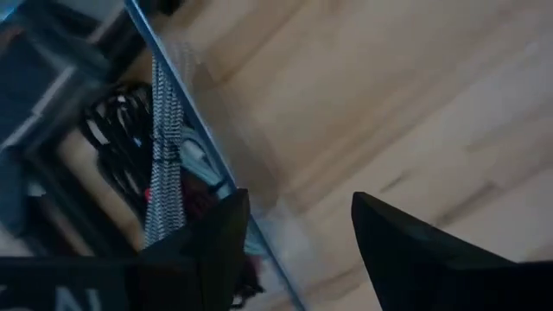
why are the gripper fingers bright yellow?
They aren't, they're black.
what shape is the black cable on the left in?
It's bundled into rounded loops.
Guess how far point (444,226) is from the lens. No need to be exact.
about 19 centimeters
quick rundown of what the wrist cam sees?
A light wood-grain surface fills the right side, with a straight bluish edge running diagonally across the view. Left of that edge are cables and a grey-and-white patterned cord, with dark frame-like parts at the far left. The black gripper fingers are at the bottom, and the image is a bit blurry.
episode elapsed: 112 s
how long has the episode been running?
112 s
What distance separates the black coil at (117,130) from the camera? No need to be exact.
about 21 centimeters
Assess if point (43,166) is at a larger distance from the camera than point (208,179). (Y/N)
Y
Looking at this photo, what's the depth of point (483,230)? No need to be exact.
about 19 centimeters
